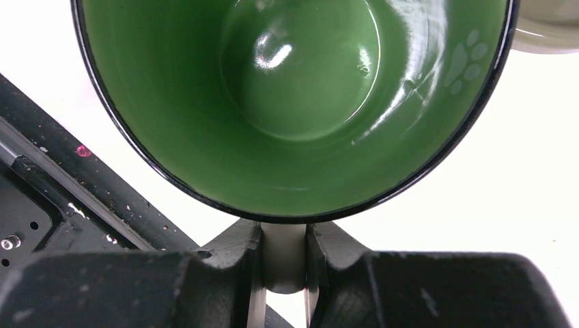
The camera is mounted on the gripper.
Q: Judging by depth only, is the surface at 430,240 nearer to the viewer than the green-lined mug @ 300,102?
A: nope
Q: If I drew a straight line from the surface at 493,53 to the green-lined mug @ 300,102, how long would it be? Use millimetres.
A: 81
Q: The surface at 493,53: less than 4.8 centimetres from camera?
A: nope
